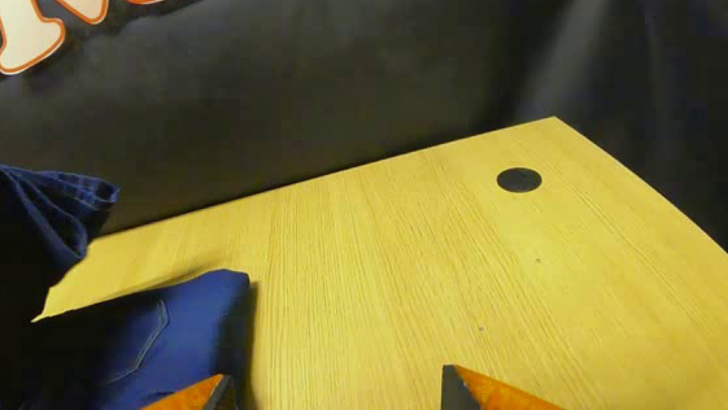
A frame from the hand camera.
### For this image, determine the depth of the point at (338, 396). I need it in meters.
Maybe 0.305 meters.

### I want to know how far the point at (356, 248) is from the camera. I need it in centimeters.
The point at (356, 248) sits about 47.1 centimeters away.

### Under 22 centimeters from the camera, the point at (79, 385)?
no

